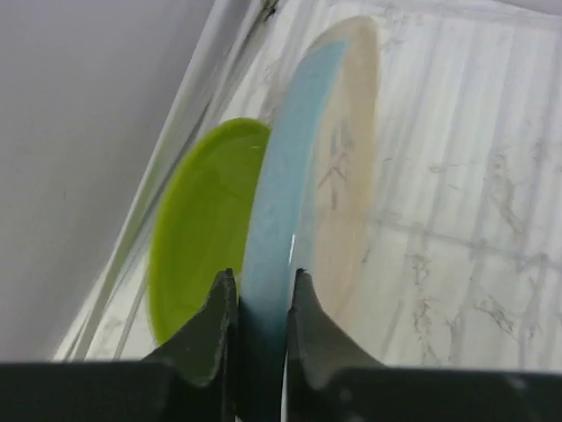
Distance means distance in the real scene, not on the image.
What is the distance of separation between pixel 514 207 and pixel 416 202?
0.068 metres

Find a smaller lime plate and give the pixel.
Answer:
[203, 221]

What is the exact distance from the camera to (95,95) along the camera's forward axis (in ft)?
1.014

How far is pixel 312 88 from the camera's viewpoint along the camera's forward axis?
123 millimetres

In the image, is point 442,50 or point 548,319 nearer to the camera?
point 548,319

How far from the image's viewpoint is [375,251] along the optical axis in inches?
12.69

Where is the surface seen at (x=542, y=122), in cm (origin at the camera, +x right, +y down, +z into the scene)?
(19.6, -6.6, 33.3)

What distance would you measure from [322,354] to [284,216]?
0.040 m

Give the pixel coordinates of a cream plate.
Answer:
(347, 171)

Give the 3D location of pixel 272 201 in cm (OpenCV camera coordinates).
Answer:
(-0.2, -0.2, 11.1)

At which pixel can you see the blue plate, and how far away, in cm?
(280, 249), 10.8 cm

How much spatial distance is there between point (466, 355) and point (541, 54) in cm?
24.1

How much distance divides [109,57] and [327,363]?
299 mm

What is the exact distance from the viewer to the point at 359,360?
0.076 metres

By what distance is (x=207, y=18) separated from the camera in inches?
15.51

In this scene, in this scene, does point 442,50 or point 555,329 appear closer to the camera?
point 555,329

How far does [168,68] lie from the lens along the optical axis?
37.0 cm

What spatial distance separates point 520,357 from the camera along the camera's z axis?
0.936ft

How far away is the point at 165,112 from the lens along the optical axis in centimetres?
38.8
